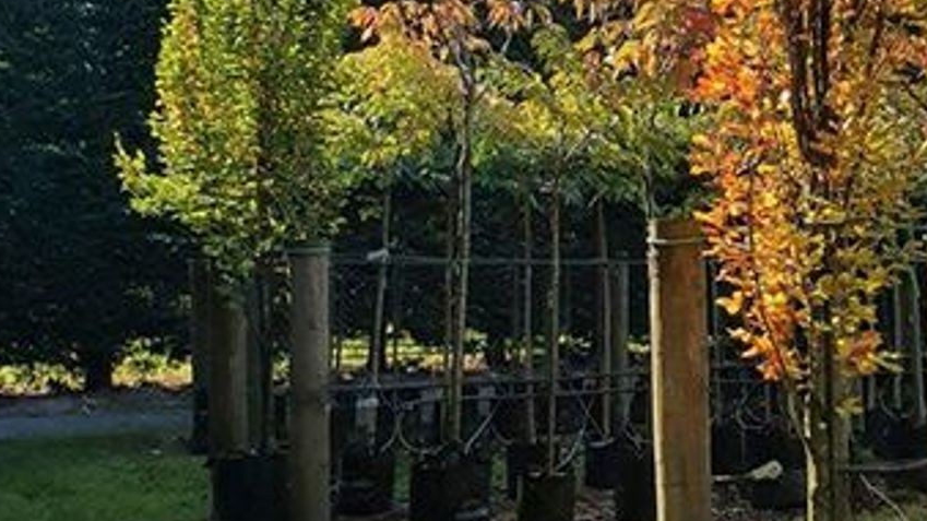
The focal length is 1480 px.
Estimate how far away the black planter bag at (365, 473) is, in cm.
499.2
